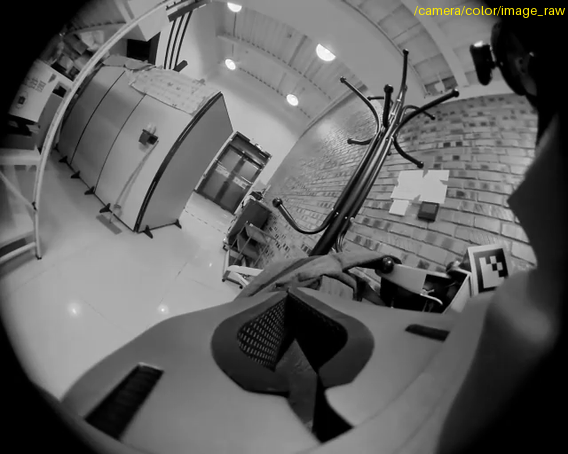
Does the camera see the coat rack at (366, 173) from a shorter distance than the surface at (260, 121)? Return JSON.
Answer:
{"answer": true}
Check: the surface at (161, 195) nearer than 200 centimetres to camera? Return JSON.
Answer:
{"answer": true}
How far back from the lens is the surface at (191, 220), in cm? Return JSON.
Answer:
{"answer_cm": 219}
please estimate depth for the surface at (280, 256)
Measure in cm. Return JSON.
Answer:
{"answer_cm": 130}
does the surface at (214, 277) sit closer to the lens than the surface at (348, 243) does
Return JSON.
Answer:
{"answer": false}
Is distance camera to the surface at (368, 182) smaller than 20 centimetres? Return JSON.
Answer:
{"answer": false}
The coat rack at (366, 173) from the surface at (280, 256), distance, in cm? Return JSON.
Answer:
{"answer_cm": 115}
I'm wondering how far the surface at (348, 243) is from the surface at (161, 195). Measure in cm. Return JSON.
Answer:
{"answer_cm": 176}
